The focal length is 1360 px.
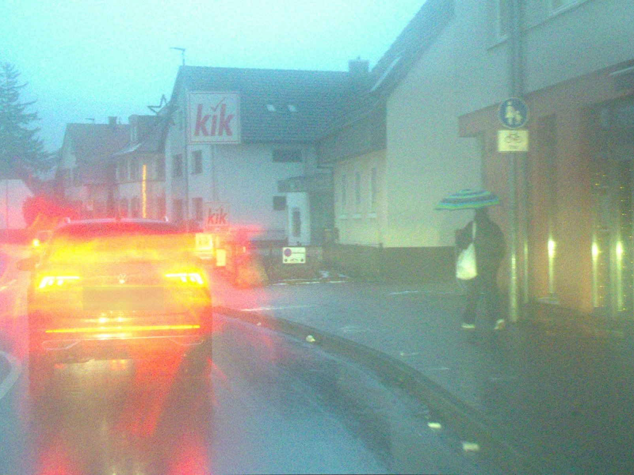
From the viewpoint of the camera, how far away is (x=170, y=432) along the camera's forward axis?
1256cm

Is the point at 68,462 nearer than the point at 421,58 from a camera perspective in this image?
Yes

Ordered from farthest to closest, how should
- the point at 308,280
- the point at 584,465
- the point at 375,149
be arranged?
1. the point at 375,149
2. the point at 308,280
3. the point at 584,465

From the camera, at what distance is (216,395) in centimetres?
1246

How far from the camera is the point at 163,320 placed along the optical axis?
12588 mm

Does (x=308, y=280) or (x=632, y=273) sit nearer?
(x=632, y=273)

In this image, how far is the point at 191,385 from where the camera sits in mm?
12606

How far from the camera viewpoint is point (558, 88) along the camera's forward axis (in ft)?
67.2

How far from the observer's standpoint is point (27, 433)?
12313 millimetres

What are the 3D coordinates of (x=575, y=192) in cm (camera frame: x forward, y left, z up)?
(1993, -380, 66)

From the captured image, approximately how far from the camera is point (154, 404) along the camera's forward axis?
41.1 ft

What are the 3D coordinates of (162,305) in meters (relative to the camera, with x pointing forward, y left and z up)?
(12.60, 1.43, -0.62)

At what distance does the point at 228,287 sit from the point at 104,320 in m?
1.18

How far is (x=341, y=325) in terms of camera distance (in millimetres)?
18538

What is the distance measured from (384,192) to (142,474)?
24.7 meters

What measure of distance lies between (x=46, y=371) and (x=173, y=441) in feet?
4.34

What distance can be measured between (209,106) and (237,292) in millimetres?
39016

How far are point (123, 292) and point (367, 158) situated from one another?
26.6 m

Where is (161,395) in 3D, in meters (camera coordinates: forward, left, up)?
(12.54, 1.44, -1.45)

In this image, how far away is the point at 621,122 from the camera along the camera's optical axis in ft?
60.0

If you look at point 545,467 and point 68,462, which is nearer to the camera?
point 545,467

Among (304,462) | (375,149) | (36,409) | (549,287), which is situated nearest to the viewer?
(304,462)

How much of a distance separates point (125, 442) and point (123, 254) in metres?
1.72
